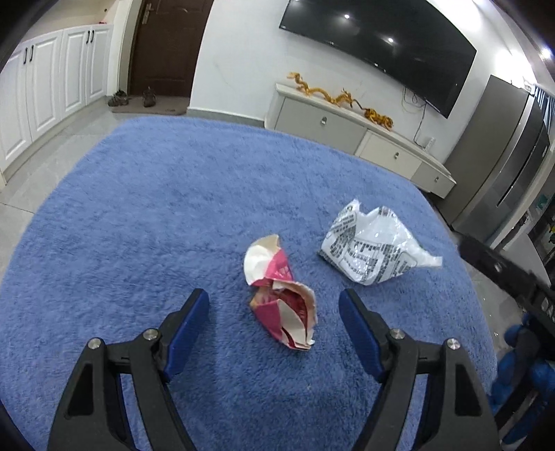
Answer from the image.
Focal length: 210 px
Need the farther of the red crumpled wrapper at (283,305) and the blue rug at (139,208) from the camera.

The blue rug is farther.

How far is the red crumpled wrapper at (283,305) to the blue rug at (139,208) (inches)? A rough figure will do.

roughly 5 in

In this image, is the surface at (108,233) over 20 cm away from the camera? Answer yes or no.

No.

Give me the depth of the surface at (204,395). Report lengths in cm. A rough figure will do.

Looks like 8 cm.

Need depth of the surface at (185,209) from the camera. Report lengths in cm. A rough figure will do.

It's about 16 cm away.

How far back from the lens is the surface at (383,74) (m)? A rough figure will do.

Roughly 1.10 m.

